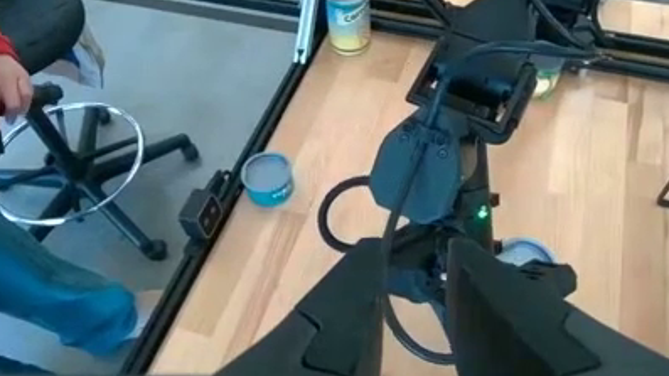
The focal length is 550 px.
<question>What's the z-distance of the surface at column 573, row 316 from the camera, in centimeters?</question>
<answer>Looks like 7 cm.</answer>
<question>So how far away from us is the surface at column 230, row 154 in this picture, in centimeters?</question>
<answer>182 cm or so.</answer>
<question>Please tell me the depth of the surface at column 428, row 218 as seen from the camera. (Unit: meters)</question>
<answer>The depth is 0.36 m.</answer>
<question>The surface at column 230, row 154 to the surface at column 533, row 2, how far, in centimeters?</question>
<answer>Estimated: 150 cm.</answer>
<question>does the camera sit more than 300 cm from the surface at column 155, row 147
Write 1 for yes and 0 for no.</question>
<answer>0</answer>
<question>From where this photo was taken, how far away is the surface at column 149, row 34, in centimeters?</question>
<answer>The camera is 225 cm from the surface at column 149, row 34.</answer>
